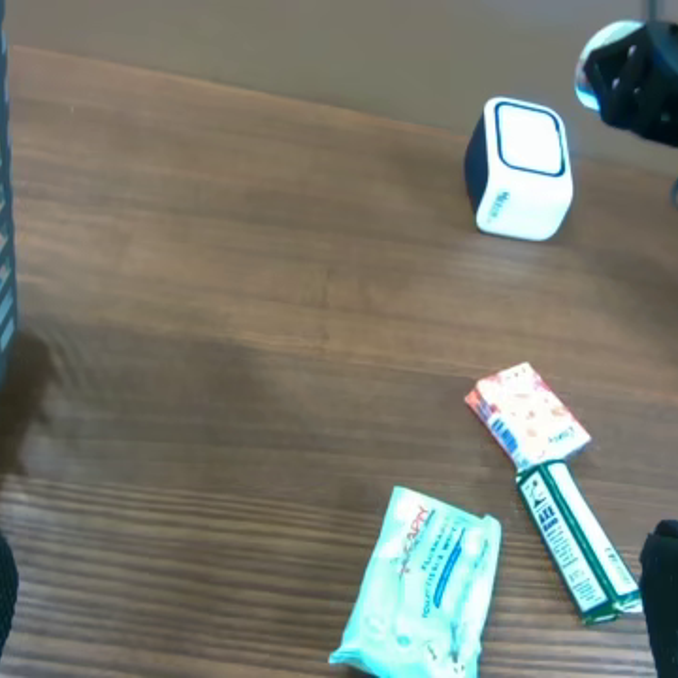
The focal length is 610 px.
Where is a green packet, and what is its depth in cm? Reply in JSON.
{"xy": [590, 565], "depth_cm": 36.2}
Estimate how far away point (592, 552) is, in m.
0.363
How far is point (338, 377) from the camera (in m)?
0.449
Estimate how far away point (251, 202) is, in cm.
56.1
